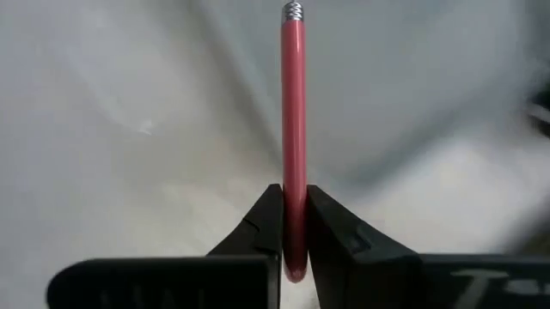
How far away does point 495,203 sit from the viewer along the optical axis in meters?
0.258

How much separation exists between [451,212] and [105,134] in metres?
0.295

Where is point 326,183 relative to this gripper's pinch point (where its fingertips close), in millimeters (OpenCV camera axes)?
(30, 4, 111)

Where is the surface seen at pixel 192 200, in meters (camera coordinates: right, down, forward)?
(-0.061, 0.034, 0.211)

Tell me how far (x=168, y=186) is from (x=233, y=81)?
0.096 meters

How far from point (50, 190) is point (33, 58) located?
0.308 feet

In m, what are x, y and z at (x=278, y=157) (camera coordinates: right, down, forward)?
(0.003, 0.002, 0.231)

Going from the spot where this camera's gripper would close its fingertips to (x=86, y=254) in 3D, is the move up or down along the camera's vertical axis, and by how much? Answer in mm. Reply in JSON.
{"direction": "down", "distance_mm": 53}

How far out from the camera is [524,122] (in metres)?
0.259

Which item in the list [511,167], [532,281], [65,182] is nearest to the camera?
[532,281]

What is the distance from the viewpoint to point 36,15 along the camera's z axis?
0.193 meters

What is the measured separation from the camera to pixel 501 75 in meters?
0.250

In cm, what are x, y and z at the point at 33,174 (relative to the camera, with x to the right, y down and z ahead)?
(-16.3, 1.3, 18.7)

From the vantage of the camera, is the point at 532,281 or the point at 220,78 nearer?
the point at 532,281

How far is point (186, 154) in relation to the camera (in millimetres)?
209

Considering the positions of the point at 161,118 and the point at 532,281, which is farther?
the point at 161,118

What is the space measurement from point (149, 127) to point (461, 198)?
27.2 cm

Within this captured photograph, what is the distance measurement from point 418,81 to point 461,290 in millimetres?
237

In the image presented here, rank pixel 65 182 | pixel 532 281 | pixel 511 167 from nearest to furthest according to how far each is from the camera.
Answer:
pixel 532 281 → pixel 65 182 → pixel 511 167

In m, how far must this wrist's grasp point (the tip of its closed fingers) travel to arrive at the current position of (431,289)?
0.074

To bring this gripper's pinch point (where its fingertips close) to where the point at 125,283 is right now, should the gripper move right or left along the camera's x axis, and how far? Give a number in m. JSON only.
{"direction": "left", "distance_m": 0.029}

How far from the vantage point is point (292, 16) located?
9.0cm

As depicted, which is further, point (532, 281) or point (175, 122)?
point (175, 122)

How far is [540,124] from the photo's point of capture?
0.866ft

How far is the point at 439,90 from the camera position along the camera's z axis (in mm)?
239

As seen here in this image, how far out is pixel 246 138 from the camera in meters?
0.222

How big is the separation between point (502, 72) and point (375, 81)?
0.126 metres
